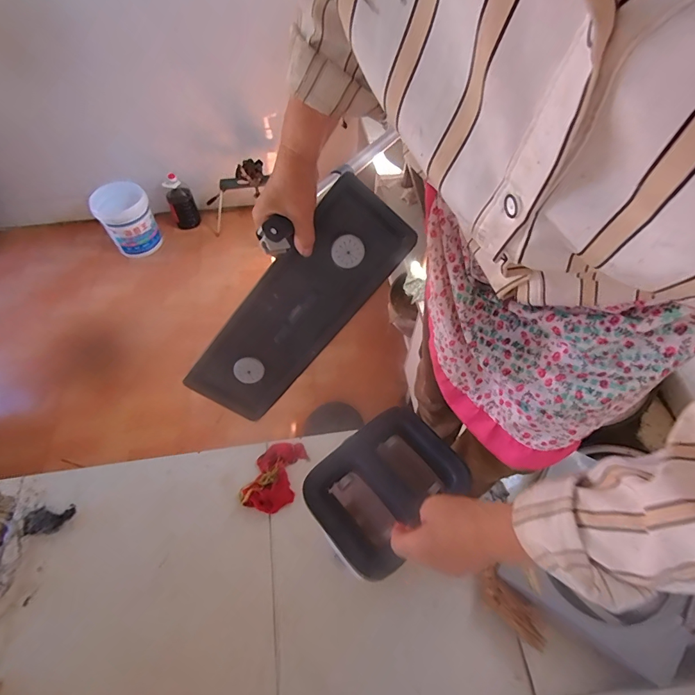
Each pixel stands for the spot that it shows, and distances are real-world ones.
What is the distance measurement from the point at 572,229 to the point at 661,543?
0.20 meters

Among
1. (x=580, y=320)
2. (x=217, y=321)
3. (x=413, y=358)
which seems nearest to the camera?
(x=580, y=320)

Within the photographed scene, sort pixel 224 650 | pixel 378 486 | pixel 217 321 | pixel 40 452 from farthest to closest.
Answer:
1. pixel 217 321
2. pixel 40 452
3. pixel 224 650
4. pixel 378 486

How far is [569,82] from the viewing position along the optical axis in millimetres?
138

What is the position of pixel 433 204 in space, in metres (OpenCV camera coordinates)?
(0.100, -0.166, 0.473)

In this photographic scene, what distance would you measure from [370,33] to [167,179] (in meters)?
2.29

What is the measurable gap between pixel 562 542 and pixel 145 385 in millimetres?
1970

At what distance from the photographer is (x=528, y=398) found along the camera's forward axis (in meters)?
0.50

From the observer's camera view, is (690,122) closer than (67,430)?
Yes

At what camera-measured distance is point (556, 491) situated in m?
0.32

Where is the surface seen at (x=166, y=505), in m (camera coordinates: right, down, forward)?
(-0.427, 0.373, 0.962)

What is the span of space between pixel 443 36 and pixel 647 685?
102.9 centimetres

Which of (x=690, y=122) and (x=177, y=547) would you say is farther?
(x=177, y=547)

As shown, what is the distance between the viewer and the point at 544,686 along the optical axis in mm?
762

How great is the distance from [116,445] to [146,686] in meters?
1.18

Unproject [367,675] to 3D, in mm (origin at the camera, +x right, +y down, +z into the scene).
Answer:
(39, 654, 813)

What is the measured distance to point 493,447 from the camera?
0.60m

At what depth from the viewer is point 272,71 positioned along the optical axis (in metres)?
1.54

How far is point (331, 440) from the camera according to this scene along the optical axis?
1.04m

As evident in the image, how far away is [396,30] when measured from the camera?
0.613 feet

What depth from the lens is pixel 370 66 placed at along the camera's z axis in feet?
0.67

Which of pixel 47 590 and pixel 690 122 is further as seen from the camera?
pixel 47 590

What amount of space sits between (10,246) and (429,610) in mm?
2600
